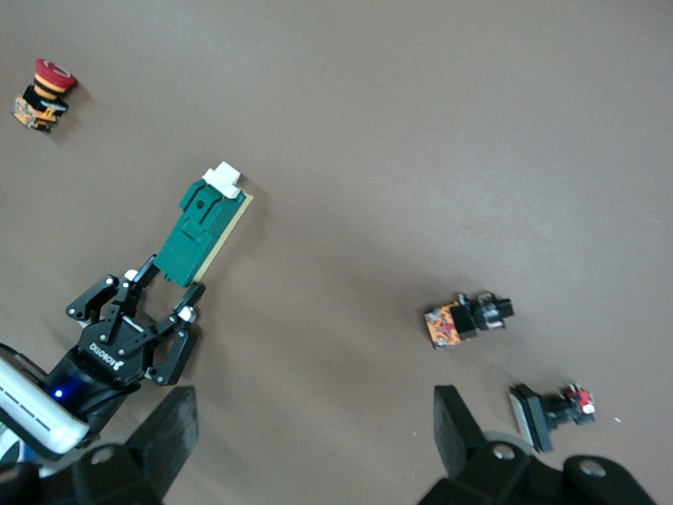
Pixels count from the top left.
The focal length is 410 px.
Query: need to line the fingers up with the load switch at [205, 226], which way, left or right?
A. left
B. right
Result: A
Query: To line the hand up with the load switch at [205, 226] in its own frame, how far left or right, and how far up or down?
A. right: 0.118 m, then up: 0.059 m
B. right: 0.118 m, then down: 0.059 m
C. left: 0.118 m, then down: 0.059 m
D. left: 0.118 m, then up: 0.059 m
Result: D
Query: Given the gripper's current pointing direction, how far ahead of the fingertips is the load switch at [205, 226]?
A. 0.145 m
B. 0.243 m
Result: B
